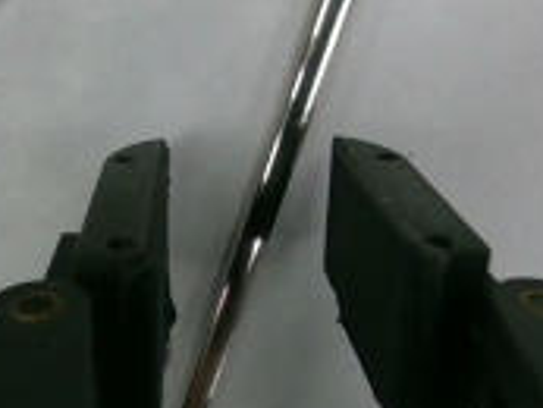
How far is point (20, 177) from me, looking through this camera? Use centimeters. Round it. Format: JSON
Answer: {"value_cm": 11}
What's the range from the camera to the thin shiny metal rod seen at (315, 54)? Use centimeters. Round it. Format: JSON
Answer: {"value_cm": 12}
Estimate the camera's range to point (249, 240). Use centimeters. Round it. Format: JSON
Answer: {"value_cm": 12}
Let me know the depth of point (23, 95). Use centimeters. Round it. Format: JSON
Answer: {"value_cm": 11}
